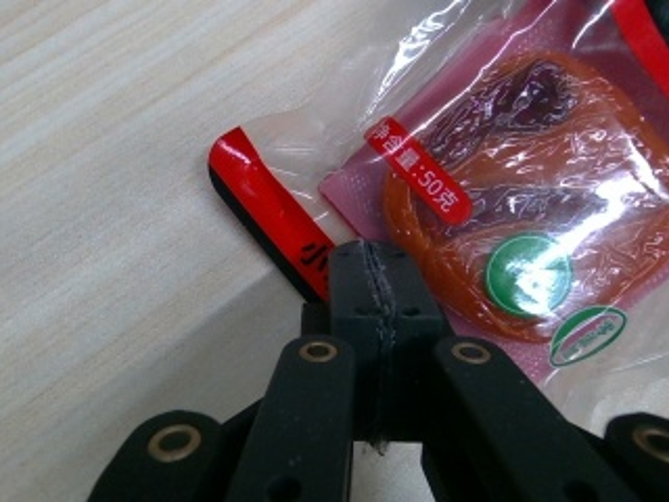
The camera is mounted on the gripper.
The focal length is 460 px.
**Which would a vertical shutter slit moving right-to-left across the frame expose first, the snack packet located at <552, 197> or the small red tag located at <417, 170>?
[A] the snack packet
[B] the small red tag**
A

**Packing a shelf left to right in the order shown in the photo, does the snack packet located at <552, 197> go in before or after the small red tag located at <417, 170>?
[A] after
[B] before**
A

